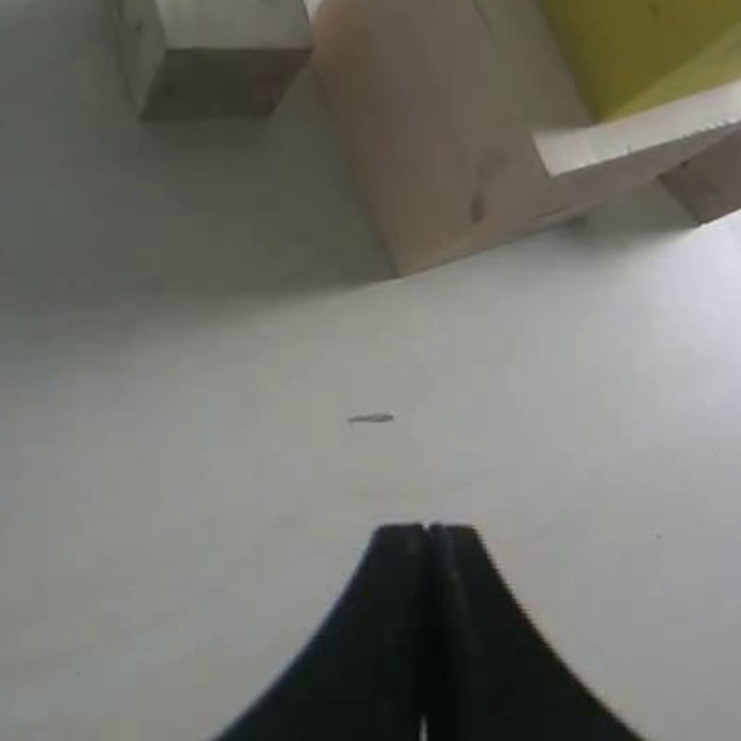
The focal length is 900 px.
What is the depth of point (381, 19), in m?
0.23
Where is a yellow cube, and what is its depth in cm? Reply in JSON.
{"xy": [657, 28], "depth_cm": 17.8}
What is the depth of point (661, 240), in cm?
32.0
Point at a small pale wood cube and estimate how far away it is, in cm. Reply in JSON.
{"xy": [211, 26], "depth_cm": 21.5}
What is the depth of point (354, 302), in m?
0.26
